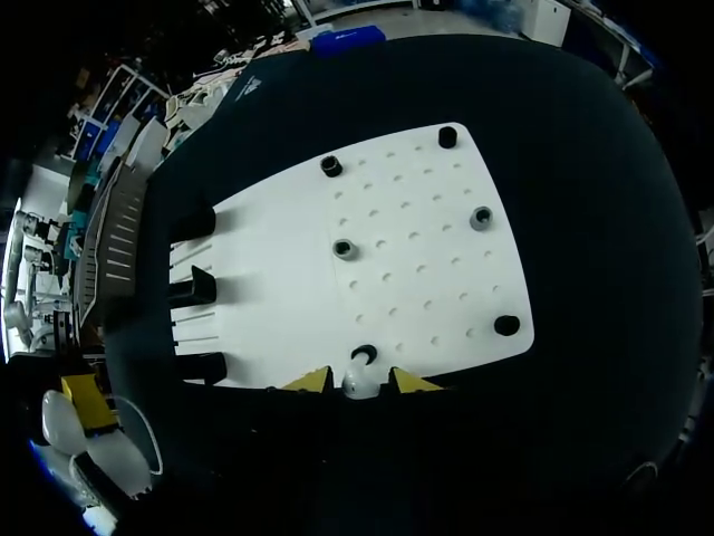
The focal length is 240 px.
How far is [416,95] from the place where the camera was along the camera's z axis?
0.150 metres

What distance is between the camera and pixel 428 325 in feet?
0.409

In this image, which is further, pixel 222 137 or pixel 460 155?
pixel 222 137

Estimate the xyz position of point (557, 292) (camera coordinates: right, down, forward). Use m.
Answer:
(0.123, 0.007, 0.111)

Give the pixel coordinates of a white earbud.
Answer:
(355, 386)

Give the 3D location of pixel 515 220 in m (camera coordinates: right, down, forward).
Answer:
(0.097, -0.038, 0.123)

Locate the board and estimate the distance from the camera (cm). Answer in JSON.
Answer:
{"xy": [280, 257], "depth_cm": 15.3}

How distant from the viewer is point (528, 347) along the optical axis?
0.108 metres

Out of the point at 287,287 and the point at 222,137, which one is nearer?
the point at 287,287

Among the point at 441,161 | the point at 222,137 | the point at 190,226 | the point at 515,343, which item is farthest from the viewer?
the point at 222,137

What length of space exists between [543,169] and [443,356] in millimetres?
151

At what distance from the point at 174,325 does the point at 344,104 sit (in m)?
0.272

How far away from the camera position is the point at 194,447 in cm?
17.5

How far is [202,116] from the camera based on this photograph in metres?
0.515

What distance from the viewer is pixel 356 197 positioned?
14.3 centimetres

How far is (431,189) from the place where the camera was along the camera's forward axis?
5.18 inches

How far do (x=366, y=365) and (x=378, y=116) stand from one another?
18.3 cm

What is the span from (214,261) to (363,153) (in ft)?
0.479

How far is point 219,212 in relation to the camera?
0.176 metres
